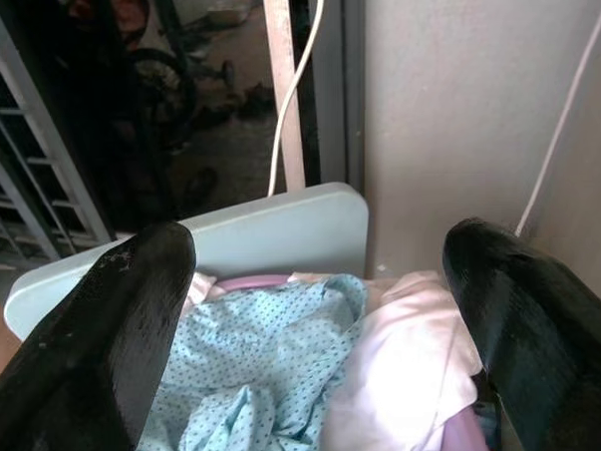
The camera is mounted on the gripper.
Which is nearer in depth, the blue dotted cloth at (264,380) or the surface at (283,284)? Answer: The blue dotted cloth at (264,380)
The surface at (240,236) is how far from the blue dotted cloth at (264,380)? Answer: About 150 mm
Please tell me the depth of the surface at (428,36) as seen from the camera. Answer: About 638 mm
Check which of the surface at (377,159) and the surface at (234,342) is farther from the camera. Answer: The surface at (377,159)
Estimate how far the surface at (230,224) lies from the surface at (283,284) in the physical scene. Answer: About 81 mm
